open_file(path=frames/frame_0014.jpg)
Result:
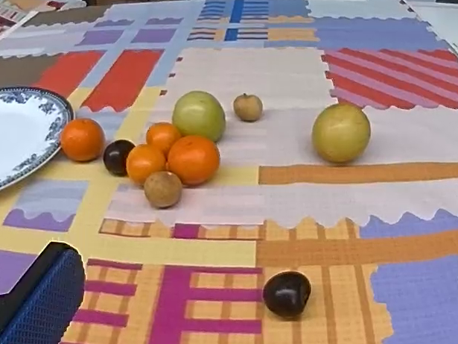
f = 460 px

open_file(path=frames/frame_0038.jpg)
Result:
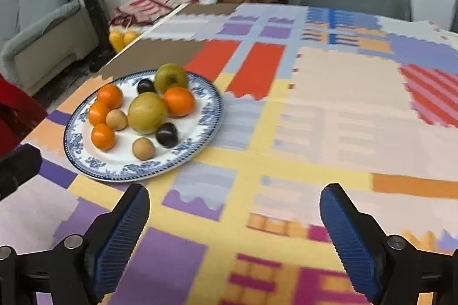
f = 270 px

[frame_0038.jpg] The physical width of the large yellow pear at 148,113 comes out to 2in.
